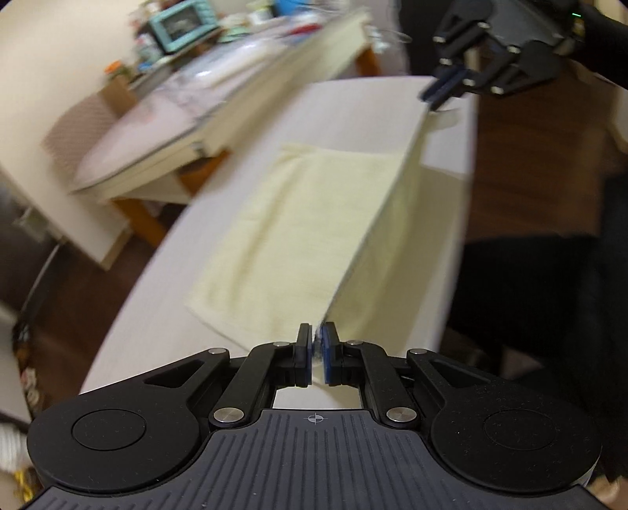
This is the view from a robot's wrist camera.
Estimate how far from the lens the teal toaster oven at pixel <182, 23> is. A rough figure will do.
1257 mm
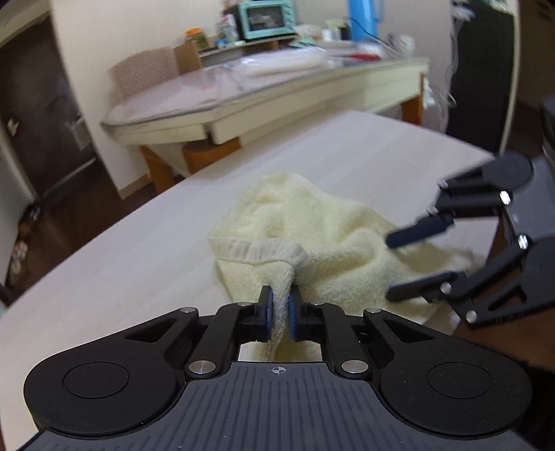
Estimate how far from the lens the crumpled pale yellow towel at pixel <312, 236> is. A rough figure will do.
226 mm
